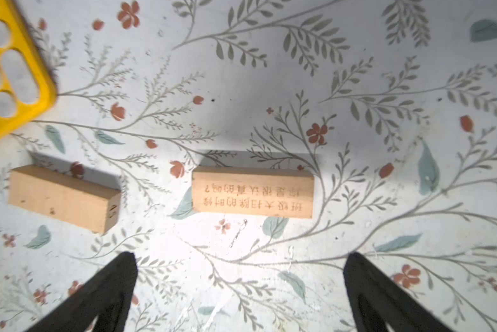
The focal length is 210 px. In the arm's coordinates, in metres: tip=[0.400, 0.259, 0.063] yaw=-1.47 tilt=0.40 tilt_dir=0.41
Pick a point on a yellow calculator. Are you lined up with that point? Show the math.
Yellow calculator: at (1, 87)
Going straight down, the gripper lands at: (248, 212)
Gap right in the image ≈ -0.168 m
Gap up in the image ≈ 0.081 m
Image right, in the arm's axes = (cos(yaw), sin(yaw)) = (cos(-1.47), sin(-1.47)) = (0.101, -0.995)
Image up, in the arm's axes = (-sin(yaw), cos(yaw)) = (0.995, 0.101)
Move = gap right · image right + gap up · image up = -0.168 · (0.101, -0.995) + 0.081 · (0.995, 0.101) = (0.064, 0.175) m
Target = tip + move = (0.400, 0.259) + (0.064, 0.175) = (0.464, 0.434) m
Length of the move = √(0.064² + 0.175²) = 0.186 m
Lined up (within 0.02 m)? 0.186 ≥ 0.02, so no
